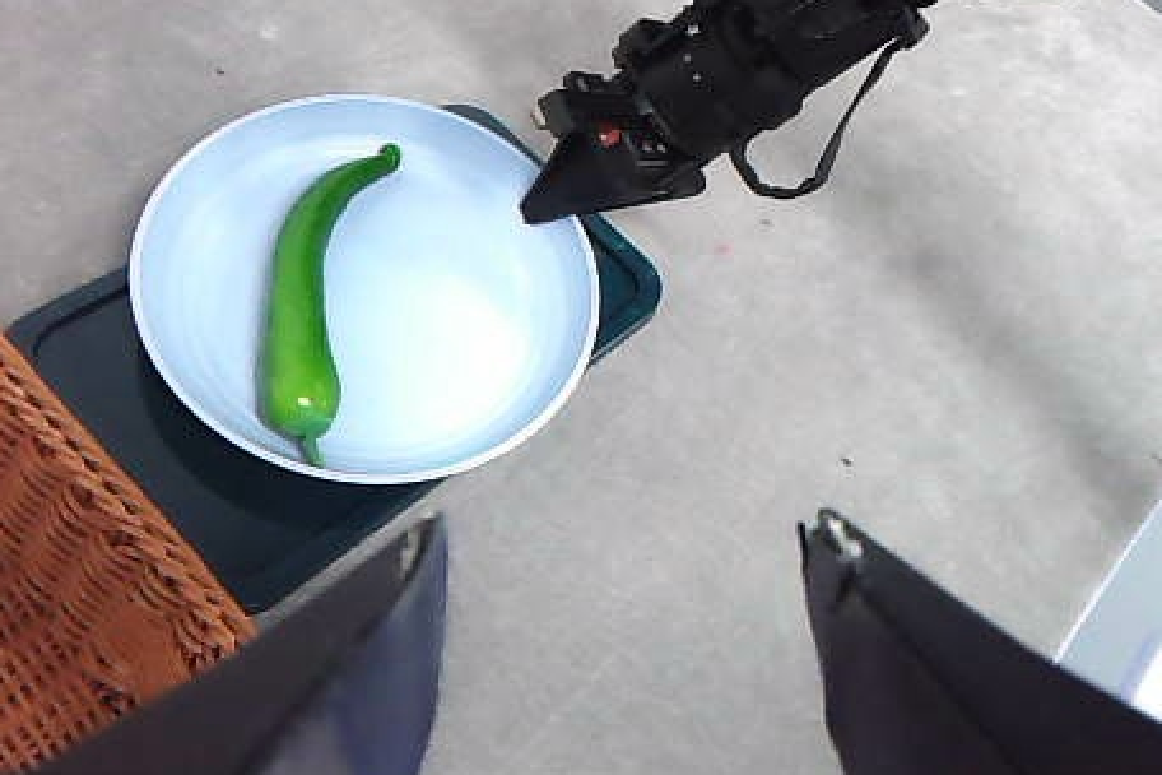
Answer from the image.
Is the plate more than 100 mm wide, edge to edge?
Yes
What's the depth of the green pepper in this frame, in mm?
Maybe 485 mm.
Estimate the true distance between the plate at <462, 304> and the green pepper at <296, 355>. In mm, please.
Around 92 mm.
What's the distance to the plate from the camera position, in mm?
552 mm from the camera.
